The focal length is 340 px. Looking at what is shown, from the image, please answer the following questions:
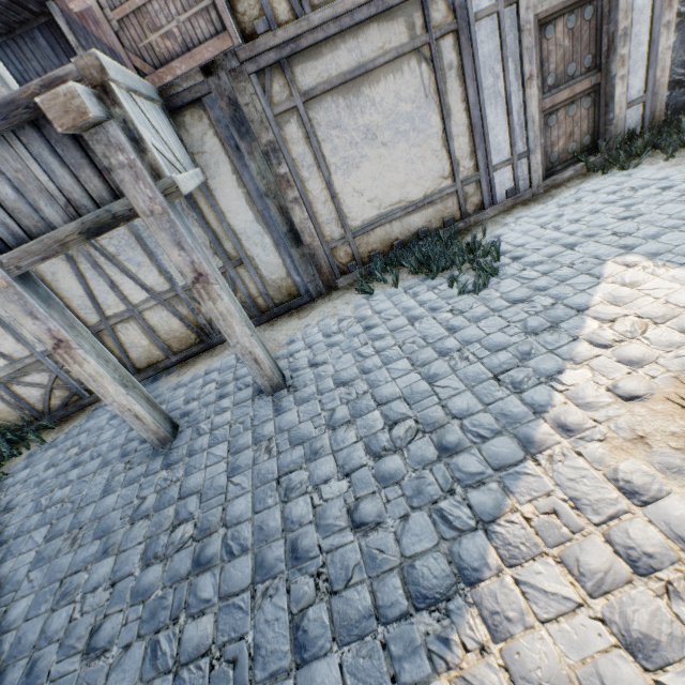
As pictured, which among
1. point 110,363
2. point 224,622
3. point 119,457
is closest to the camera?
point 224,622

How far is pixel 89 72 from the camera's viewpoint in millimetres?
2279

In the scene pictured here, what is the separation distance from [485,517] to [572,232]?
373 cm

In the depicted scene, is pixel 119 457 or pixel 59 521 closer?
pixel 59 521

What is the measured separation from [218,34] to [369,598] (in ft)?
16.3

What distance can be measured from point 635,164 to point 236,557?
679cm

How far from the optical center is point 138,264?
4621 mm

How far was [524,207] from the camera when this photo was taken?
523 cm

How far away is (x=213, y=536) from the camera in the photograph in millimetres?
2660

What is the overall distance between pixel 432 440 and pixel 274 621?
1.53 m

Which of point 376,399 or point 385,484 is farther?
point 376,399

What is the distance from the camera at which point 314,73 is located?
160 inches

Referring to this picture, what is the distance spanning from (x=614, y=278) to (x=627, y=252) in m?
0.51

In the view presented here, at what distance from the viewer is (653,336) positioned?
260cm

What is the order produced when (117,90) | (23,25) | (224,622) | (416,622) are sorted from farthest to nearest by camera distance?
(23,25) > (117,90) > (224,622) > (416,622)

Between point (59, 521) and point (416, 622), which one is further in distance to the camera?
point (59, 521)

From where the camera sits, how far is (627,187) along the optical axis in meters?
4.52

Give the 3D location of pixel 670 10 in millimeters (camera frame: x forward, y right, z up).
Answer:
(4590, 4396, 4454)

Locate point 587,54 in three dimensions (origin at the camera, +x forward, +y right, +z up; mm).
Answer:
(4719, 3369, 3974)

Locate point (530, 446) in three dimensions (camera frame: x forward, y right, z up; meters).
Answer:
(2.29, 1.25, -0.70)

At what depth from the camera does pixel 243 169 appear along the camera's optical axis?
433cm

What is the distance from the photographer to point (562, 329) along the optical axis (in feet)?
9.84

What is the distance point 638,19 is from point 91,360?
7.83 meters
